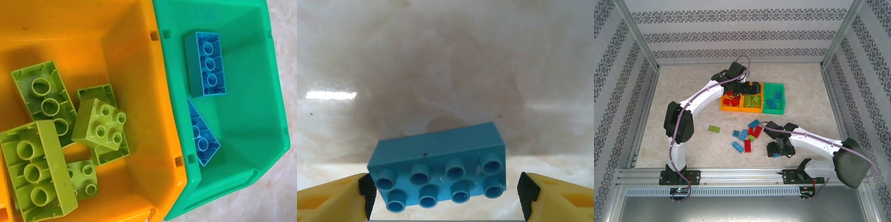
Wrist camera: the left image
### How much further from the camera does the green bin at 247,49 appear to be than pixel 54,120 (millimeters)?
Depth difference is 64 mm.

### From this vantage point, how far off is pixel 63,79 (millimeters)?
Close to 239 mm.

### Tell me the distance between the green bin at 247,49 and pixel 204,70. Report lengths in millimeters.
They're about 45 mm apart.

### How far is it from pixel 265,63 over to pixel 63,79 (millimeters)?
Straight line: 178 mm.

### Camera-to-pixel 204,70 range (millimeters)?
About 291 mm from the camera.

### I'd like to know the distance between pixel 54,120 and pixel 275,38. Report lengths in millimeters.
Close to 318 mm.

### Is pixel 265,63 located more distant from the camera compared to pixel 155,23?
yes

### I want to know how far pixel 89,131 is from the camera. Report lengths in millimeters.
Around 200 mm.

